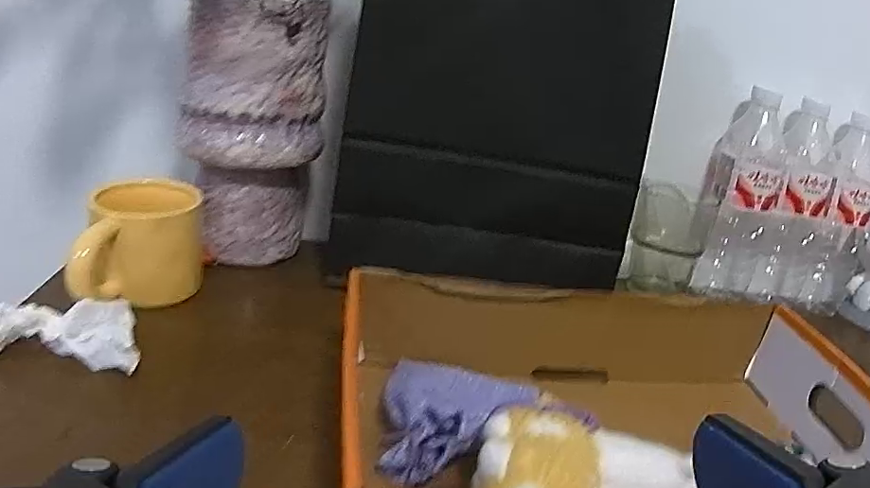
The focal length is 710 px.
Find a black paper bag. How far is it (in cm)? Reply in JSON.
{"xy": [507, 107], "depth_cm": 57.2}
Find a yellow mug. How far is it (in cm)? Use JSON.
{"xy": [143, 244], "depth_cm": 49.0}
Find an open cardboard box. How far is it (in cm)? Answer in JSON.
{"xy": [559, 334], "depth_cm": 49.9}
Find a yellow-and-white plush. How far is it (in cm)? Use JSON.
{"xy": [559, 457], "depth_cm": 31.5}
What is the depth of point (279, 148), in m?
0.571
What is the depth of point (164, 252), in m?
0.502
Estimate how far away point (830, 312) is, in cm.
72.6
